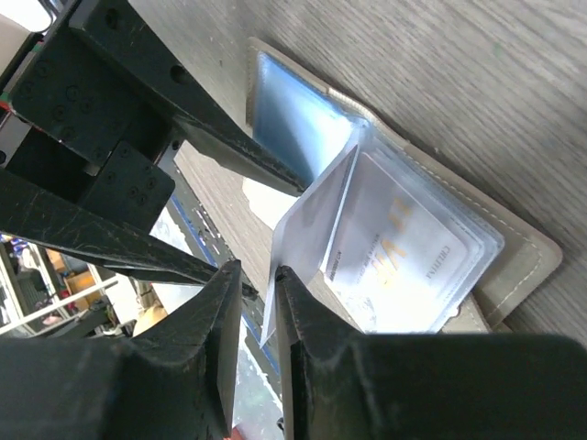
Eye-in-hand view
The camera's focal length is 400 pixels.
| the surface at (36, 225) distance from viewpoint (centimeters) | 14 |
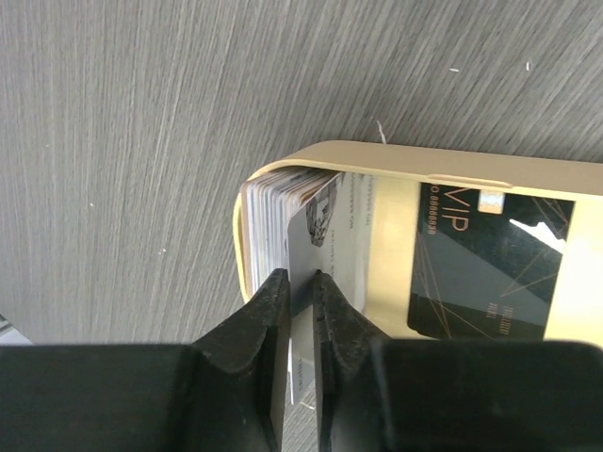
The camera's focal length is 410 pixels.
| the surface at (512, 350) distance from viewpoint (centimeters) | 3 |
